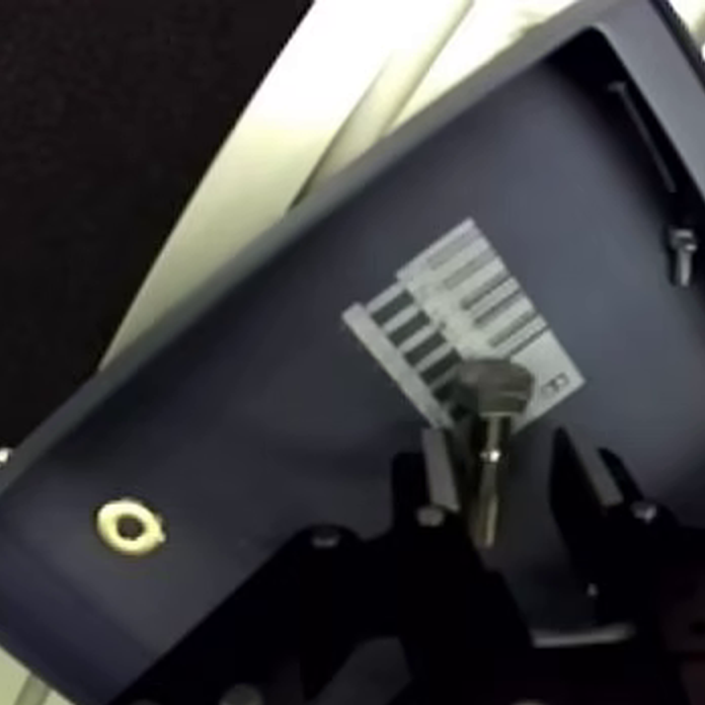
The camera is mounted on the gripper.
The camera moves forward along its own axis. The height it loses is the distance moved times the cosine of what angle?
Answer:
21 degrees
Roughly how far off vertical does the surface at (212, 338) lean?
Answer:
89 degrees
